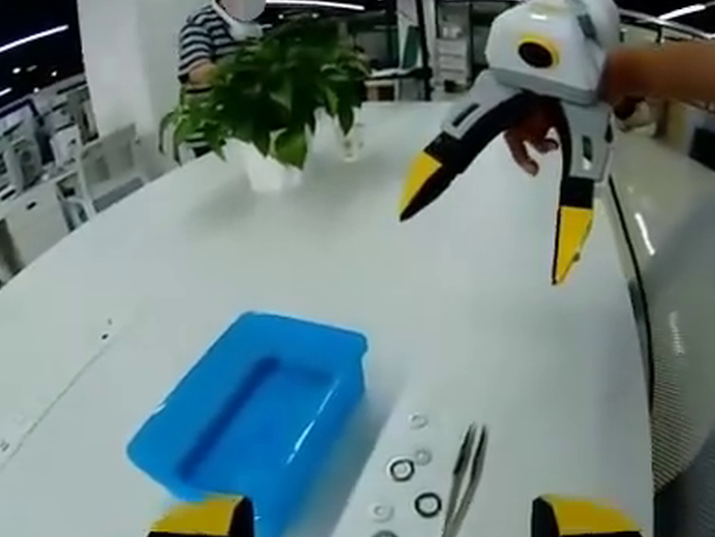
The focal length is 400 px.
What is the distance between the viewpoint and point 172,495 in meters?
0.24

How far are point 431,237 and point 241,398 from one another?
1.086 feet

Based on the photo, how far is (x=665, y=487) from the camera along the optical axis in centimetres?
19.7

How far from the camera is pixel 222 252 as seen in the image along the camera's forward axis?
0.57m

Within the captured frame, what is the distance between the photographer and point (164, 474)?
9.55 inches

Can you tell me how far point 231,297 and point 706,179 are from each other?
4.92m

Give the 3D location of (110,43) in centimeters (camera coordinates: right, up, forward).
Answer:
(-207.5, 194.9, 241.5)

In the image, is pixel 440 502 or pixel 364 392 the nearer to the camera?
pixel 440 502

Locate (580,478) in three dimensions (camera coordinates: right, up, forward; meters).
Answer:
(0.154, -0.142, 0.212)

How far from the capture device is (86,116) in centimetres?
374.6

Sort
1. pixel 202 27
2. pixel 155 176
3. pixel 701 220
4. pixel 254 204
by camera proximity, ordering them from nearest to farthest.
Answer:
pixel 701 220, pixel 254 204, pixel 202 27, pixel 155 176

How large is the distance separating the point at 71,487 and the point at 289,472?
0.23 m

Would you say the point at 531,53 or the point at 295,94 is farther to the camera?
the point at 295,94

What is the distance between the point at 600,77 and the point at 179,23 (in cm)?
346.8

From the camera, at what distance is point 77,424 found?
12.09 inches

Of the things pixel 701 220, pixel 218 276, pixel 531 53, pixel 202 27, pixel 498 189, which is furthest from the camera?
pixel 202 27

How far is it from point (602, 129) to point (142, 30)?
3.33 metres

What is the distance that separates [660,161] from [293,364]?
16.204ft

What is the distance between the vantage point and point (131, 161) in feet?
7.64

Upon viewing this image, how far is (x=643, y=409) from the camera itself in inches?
9.73

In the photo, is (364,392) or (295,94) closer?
(364,392)

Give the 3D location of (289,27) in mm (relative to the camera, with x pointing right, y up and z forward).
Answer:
(-134, 453, 629)

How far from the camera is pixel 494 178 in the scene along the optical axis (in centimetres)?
72.5
